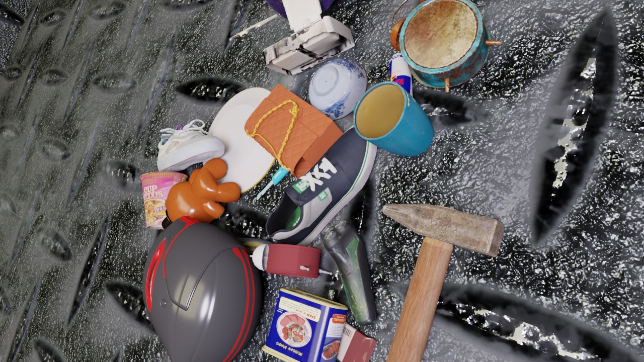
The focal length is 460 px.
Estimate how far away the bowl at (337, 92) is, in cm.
78.9
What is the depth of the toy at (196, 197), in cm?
89.1
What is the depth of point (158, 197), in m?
0.920
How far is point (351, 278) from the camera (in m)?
0.632
